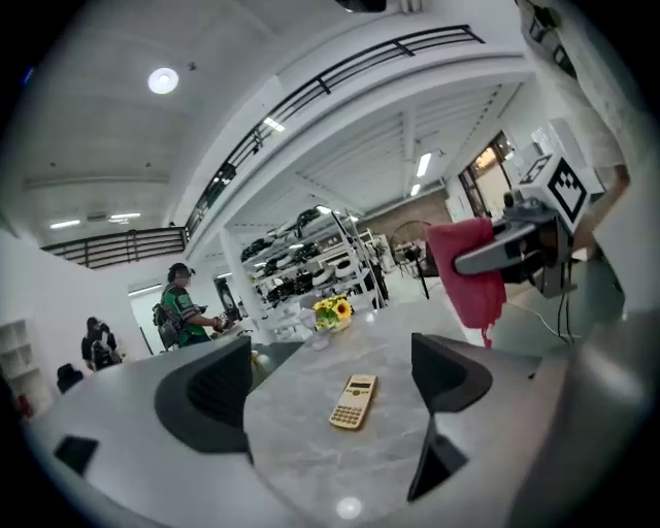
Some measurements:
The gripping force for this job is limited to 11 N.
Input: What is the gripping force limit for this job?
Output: The gripping force limit is 11 N.
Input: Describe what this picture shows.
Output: A fisheye view of a large white indoor space shows a calculator and yellow flowers on a grey table, a gripper holding a red cloth on the right, and people and shelves in the background.
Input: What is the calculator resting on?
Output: The calculator is on the grey marbled table.
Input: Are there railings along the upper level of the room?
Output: Yes, there are dark railings along the upper level.
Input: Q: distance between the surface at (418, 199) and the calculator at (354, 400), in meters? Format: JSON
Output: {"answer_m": 6.12}
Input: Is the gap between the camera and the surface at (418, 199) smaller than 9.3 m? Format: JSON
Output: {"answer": true}
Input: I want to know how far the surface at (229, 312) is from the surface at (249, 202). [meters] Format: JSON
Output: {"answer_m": 1.68}
